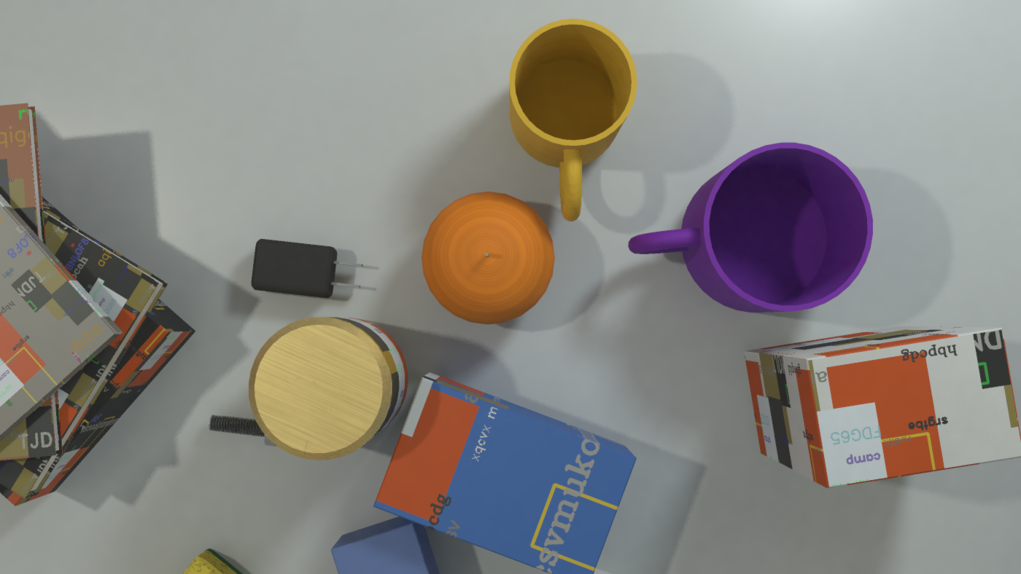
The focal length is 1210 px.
**Distance from camera to the charger @ (296,268): does it exceed 50 centimeters?
A: Yes B: No**
A

**I'd like to know the distance between the charger @ (296,268) and the box @ (505,478).
A: 17.6 centimeters B: 30.5 centimeters**
A

**how far away is the mug @ (773,230) from the camera in this shot
A: 134.1 centimeters B: 73.0 centimeters**
B

